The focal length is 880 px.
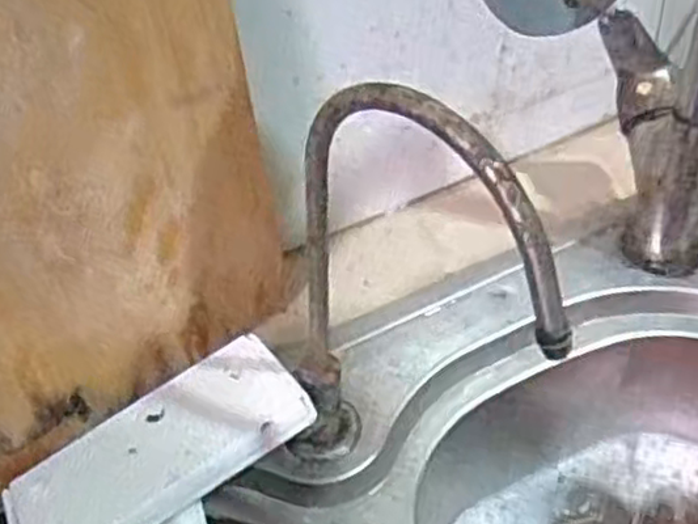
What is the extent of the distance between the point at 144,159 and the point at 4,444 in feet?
0.56

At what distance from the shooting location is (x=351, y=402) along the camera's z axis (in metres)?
0.50

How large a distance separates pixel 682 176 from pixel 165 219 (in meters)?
0.29

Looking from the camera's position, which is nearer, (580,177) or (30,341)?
(30,341)

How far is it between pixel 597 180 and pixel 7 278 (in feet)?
1.38

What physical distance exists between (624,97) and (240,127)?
0.802 ft

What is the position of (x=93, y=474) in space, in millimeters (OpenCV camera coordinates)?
(-132, 110, 446)

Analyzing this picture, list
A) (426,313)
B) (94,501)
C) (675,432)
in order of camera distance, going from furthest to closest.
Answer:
(675,432) > (426,313) > (94,501)

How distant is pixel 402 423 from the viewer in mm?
503

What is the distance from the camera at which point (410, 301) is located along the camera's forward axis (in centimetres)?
56.2

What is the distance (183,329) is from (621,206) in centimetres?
30.6

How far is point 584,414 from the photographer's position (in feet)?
1.98

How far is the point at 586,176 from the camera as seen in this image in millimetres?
650

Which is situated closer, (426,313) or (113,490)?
(113,490)

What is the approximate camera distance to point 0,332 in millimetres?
429

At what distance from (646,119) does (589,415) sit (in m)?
0.20

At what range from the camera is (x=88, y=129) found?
41.0 cm

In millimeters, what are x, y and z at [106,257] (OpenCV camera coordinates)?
(-126, -2, 452)

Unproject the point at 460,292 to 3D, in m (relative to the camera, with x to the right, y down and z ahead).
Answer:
(0.070, 0.019, 0.555)

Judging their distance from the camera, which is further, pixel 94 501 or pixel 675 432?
pixel 675 432

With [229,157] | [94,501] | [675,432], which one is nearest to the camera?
[94,501]

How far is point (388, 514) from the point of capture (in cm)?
47.4

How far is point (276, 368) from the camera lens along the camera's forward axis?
0.46 m
